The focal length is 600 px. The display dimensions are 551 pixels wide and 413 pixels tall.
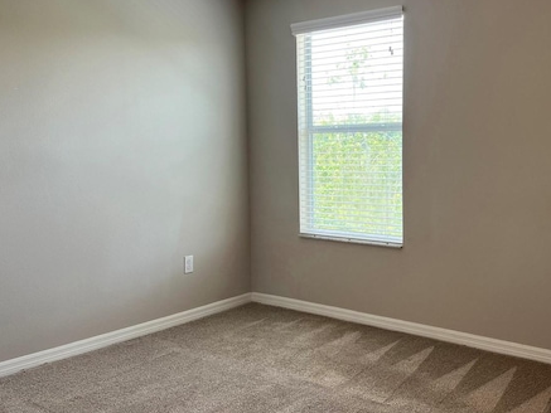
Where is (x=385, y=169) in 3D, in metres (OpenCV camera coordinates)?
(0.69, -0.23, 3.77)

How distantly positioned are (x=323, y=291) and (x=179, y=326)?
38.8 inches

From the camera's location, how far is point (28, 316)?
3411 mm

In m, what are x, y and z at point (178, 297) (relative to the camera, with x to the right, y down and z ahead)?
(-0.65, 0.61, 4.14)

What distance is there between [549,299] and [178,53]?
2735 mm

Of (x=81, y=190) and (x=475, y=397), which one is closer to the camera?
(x=475, y=397)

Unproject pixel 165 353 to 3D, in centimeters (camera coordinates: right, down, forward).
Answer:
(-63, 84, 356)

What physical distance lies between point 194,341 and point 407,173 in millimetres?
1650

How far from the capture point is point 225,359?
3.42 meters

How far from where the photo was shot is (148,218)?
3.95 metres

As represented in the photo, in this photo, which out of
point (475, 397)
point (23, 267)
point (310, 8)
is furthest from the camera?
point (310, 8)

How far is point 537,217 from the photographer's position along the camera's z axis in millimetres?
3129

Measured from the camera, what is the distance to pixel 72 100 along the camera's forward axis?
3522mm

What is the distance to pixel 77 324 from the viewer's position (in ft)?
11.9

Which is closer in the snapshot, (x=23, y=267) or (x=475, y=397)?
(x=475, y=397)

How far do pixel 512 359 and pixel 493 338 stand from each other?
0.17 meters

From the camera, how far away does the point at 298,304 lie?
431 cm

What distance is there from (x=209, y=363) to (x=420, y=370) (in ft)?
3.72

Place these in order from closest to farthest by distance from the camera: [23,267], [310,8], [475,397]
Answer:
[475,397] < [23,267] < [310,8]

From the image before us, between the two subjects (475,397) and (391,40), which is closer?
(475,397)

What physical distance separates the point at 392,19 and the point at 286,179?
134 centimetres

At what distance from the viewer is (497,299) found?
332 centimetres

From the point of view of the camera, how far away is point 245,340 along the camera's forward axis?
372 cm
